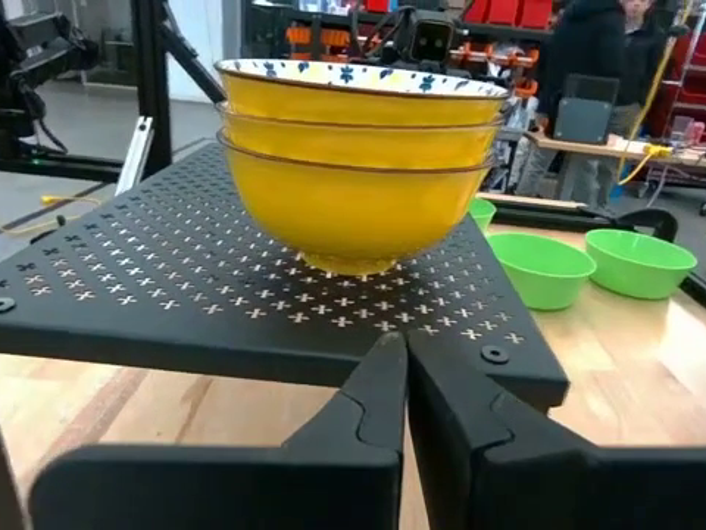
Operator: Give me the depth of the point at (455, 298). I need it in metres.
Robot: about 0.209 metres
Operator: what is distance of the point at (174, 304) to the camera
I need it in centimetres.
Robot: about 18.3 centimetres
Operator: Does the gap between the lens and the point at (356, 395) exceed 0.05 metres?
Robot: yes
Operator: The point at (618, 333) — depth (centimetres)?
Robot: about 48.6 centimetres
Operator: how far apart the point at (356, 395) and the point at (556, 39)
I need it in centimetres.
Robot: about 320.3 centimetres
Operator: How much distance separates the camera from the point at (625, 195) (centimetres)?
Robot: about 315.4 centimetres
